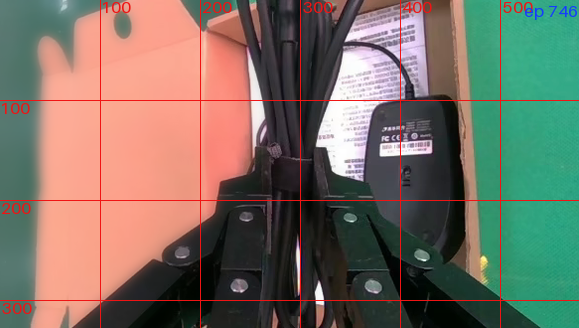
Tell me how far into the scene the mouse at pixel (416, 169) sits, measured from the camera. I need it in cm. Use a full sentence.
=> The camera sees the mouse at pixel (416, 169) at a depth of 24.9 centimetres.
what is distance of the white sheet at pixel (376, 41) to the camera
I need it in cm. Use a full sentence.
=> The white sheet at pixel (376, 41) is at a depth of 28.4 centimetres.
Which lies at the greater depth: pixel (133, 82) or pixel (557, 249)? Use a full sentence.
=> Comparing pixel (133, 82) with pixel (557, 249), the object at greater depth is pixel (133, 82).
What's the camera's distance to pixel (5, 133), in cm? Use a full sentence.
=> The distance between the camera and pixel (5, 133) comes out to 55.7 centimetres.
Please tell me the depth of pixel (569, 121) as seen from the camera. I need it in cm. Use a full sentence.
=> From where the picture was taken, pixel (569, 121) is about 23.2 centimetres away.
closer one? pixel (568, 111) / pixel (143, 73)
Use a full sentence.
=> Looking at pixel (568, 111) and pixel (143, 73), the camera sits closer to pixel (568, 111).
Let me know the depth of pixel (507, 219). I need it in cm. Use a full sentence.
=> In this image, the depth of pixel (507, 219) is roughly 24.7 centimetres.
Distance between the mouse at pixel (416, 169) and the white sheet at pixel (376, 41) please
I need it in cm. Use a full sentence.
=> Taking depth into account, the mouse at pixel (416, 169) and the white sheet at pixel (376, 41) are 9.2 centimetres apart.
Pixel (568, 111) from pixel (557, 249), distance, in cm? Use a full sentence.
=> As the crow flies, pixel (568, 111) to pixel (557, 249) is 7.3 centimetres.
